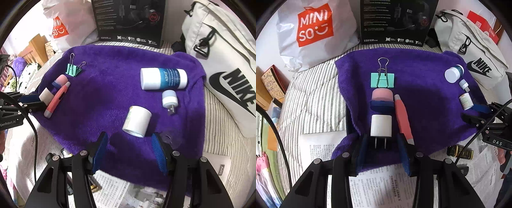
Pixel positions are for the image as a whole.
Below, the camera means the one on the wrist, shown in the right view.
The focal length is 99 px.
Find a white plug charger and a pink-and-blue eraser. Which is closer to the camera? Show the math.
White plug charger: pixel (381, 126), depth ≈ 12.2 cm
Pink-and-blue eraser: pixel (382, 99), depth ≈ 14.4 cm
Compare the depths: 12.2 < 14.4
Answer: white plug charger
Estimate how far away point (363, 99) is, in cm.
16.0
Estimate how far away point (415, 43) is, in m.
0.260
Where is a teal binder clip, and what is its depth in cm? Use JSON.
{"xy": [382, 80], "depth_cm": 16.8}
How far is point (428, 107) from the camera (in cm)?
16.6
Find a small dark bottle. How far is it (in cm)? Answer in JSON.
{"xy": [460, 151], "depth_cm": 12.7}
